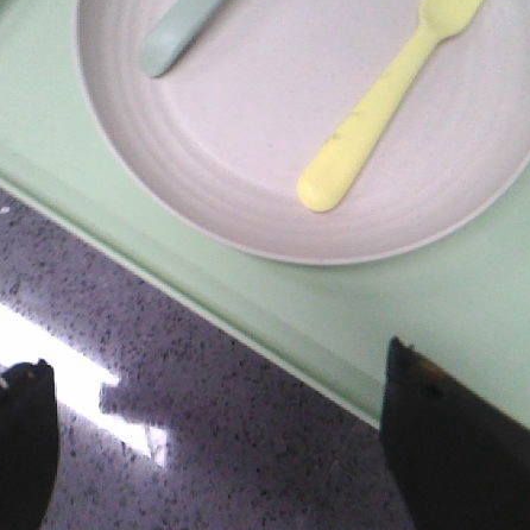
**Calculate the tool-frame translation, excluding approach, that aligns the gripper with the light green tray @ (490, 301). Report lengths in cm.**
right 12.9, then down 5.2

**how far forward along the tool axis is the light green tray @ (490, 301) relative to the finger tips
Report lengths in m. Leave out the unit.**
0.151

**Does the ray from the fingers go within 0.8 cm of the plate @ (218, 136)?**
no

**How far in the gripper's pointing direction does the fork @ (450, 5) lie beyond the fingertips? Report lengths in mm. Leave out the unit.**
219

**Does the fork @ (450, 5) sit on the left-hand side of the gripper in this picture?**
no

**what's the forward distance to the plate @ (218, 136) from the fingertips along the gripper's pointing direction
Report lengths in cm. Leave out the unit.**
18.5

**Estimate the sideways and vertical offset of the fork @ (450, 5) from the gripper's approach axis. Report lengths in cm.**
right 11.8, then up 7.7

